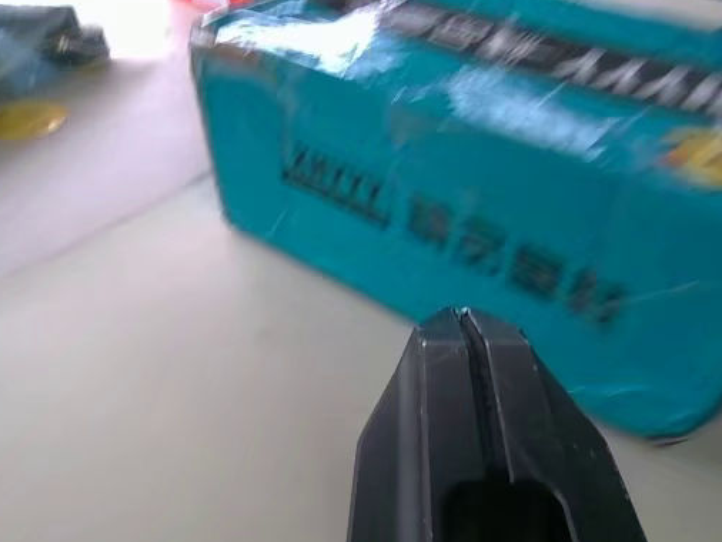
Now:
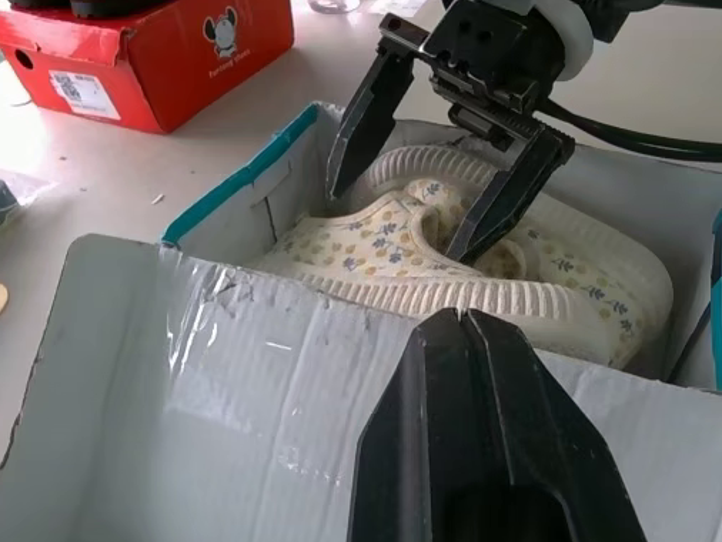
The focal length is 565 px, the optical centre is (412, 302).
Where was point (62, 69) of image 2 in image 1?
out of view
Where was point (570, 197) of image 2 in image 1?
hidden
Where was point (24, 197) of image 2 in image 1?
[118, 54]
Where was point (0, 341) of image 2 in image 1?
[42, 151]
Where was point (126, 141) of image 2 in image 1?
hidden
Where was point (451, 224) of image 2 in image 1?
hidden
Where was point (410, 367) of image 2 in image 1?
on the gripper
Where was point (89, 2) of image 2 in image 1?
out of view
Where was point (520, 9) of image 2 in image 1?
out of view
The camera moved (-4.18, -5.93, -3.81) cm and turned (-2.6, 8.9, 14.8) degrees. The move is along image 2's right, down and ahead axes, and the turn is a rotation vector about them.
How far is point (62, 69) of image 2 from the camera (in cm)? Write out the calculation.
Same point in image 1: out of view, so can't triangulate
Depth by eye: about 45.1 cm
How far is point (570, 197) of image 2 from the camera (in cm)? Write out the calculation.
Same point in image 1: hidden, so can't triangulate
Depth by eye: about 28.6 cm
